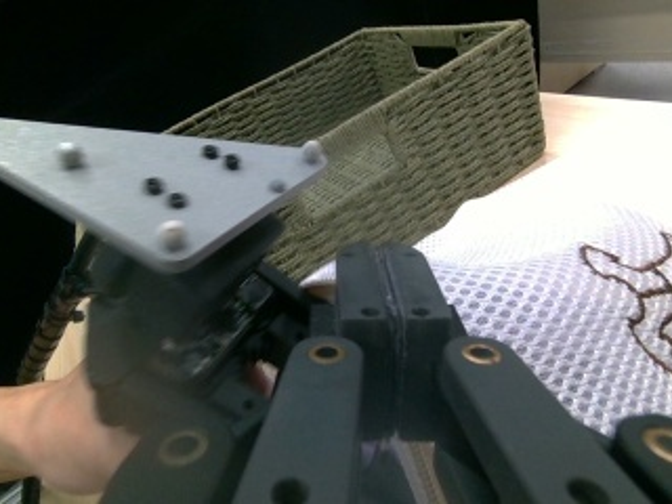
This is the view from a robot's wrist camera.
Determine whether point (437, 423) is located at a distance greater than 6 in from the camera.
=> Nope.
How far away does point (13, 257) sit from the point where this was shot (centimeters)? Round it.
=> Maybe 103 cm.
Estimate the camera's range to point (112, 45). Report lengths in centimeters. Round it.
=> The depth is 97 cm.
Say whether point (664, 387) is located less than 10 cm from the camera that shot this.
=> Nope.
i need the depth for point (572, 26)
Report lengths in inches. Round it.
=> 55 in.
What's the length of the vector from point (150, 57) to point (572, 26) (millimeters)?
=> ~1236 mm
